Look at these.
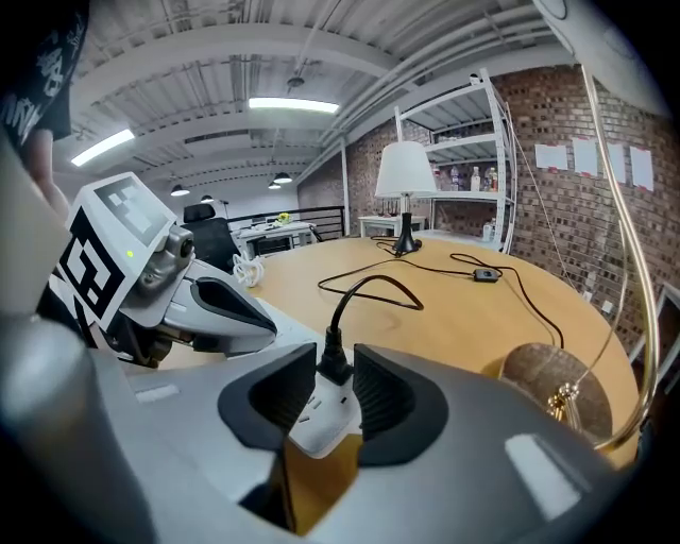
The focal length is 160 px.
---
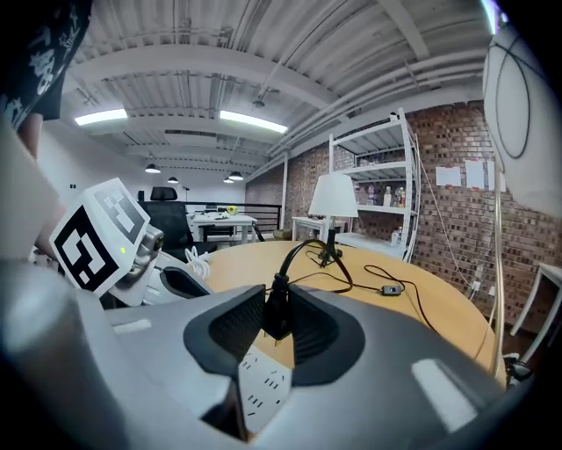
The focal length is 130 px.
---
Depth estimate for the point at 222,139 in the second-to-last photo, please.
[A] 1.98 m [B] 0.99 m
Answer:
[A]
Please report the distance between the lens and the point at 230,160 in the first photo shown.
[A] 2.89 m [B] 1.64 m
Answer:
[A]
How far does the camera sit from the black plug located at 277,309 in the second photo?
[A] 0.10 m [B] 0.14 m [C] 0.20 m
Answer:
[A]
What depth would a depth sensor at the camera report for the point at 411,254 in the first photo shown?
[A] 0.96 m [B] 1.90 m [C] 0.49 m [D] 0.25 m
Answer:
[C]
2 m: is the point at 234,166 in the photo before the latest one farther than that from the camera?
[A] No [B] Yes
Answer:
[B]
